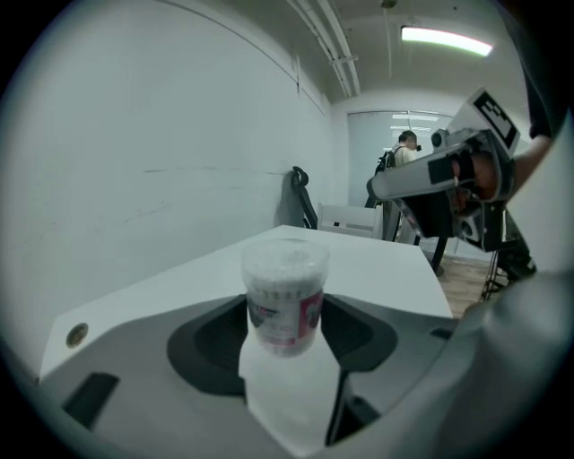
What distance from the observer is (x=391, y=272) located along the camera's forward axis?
0.856ft

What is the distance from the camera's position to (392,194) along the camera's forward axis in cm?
9.5

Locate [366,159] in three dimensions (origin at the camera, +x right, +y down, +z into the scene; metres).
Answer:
(1.415, -1.257, 2.045)

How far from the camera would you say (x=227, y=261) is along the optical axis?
35.4cm

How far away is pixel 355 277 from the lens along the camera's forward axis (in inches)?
10.49

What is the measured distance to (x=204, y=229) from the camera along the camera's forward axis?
0.598 m

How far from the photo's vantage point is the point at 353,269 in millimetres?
295

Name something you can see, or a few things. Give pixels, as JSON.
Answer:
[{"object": "lid", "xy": [285, 255]}, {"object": "person", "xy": [406, 148]}, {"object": "container", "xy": [285, 280]}]

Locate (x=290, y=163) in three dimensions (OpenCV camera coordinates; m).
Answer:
(0.030, -0.585, 1.125)

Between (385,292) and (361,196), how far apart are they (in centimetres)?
249.1

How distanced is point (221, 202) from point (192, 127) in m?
0.390

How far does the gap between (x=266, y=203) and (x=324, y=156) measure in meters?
1.402

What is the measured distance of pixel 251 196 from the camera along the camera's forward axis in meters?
0.822

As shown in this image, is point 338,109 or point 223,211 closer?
point 223,211

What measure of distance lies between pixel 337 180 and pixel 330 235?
2.189m

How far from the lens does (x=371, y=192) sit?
11.4cm

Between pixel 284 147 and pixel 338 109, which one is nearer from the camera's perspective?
pixel 284 147

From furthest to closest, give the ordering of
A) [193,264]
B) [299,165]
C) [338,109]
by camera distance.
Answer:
[338,109] → [299,165] → [193,264]
